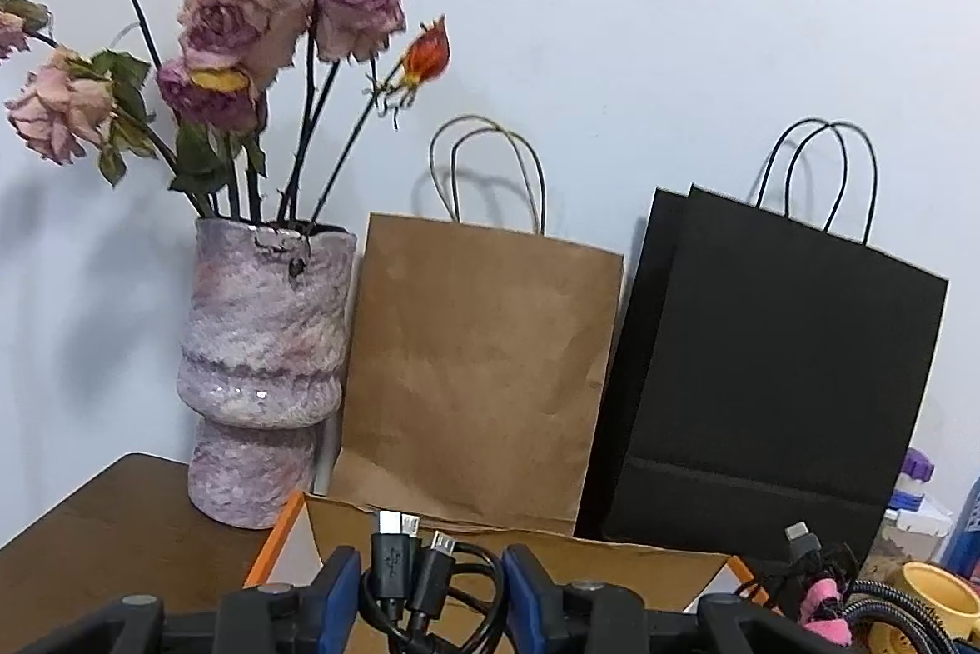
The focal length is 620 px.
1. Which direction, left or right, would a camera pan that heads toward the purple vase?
left
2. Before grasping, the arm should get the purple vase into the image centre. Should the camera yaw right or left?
left
